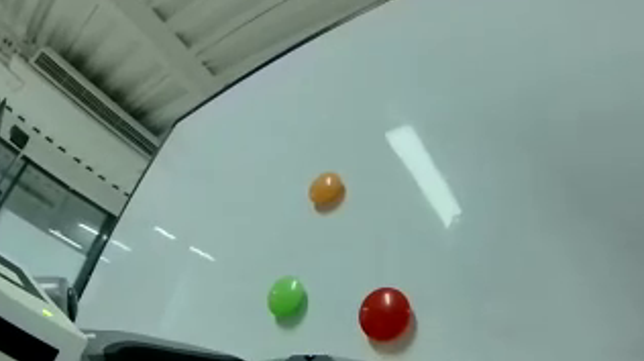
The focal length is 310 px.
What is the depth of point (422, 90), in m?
0.26
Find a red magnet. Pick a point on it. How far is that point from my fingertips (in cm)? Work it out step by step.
Where the fingertips would meet: at (294, 353), depth ≈ 10.7 cm
Red magnet: at (386, 317), depth ≈ 15.8 cm
Ahead = object depth - fingertip depth = 15.8 - 10.7 = 5.1 cm
Right of the fingertips ≈ 4.6 cm
Down from the fingertips ≈ 0.5 cm
Total distance = √(ahead² + right² + down²) = √(5.1² + 4.6² + 0.5²) = 6.9 cm
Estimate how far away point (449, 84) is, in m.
0.24
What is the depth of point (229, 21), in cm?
164.7
